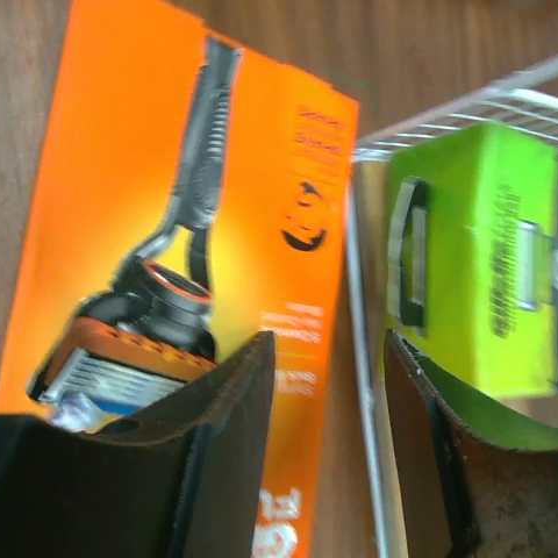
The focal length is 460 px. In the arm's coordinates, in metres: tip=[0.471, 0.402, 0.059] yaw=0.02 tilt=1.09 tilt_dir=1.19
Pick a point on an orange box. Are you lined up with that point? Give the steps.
Orange box: at (242, 249)
Where the gripper would land if lowered vertically: (302, 339)
Error right in the image ≈ -0.023 m
Error up in the image ≈ 0.029 m
Image right, in the arm's axes = (cos(yaw), sin(yaw)) = (cos(0.02), sin(0.02)) = (1.000, 0.020)
Image up, in the arm's axes = (-sin(yaw), cos(yaw)) = (-0.020, 1.000)
Move = error right × image right + error up × image up = -0.023 × (1.000, 0.020) + 0.029 × (-0.020, 1.000) = (-0.024, 0.029) m
Target = tip + move = (0.471, 0.402) + (-0.024, 0.029) = (0.447, 0.431) m
Length of the move = √((-0.024)² + 0.029²) = 0.038 m
Lined up (within 0.02 m)? 0.038 ≥ 0.02, so no
